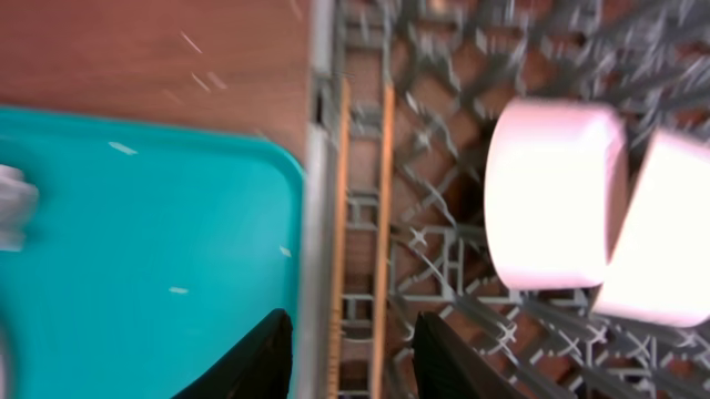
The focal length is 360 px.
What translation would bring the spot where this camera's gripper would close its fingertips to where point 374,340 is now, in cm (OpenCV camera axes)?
(1.6, 6.6, 16.0)

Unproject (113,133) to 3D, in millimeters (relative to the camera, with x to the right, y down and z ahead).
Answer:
(-181, -49, 271)

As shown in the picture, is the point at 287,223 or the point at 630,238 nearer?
the point at 630,238

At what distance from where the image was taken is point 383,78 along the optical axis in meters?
0.280

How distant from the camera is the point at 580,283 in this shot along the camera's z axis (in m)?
0.190

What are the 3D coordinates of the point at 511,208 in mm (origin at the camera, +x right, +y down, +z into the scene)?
(81, 5, 181)

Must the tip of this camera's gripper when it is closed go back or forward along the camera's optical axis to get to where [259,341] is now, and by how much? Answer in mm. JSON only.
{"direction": "back", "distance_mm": 22}

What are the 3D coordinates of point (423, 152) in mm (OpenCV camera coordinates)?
(56, -36, 285)

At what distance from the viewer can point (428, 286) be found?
0.913 ft

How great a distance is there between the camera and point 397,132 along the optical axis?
0.930 feet

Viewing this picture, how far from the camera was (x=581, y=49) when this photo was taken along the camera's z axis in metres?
0.286

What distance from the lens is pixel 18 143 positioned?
10.77 inches

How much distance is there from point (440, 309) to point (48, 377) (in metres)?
0.300

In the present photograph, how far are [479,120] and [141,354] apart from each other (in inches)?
12.44

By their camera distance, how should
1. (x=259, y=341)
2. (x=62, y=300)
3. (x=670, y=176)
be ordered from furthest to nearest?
(x=62, y=300) → (x=670, y=176) → (x=259, y=341)

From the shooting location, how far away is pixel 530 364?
0.274m

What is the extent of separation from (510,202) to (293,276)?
0.556 feet

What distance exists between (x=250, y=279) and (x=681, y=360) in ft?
1.122

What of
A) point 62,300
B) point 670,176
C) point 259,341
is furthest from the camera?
point 62,300

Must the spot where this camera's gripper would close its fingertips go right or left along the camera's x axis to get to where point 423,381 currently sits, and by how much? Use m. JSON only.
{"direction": "right", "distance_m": 0.017}

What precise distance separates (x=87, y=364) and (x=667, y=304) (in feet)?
1.240

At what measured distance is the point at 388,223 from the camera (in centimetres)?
25.8

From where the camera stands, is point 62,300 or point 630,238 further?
point 62,300

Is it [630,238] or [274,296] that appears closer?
[630,238]

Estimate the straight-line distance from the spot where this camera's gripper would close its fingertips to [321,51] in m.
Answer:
0.145

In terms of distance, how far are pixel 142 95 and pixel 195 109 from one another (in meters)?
0.043

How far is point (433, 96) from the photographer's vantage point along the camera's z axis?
0.288 m
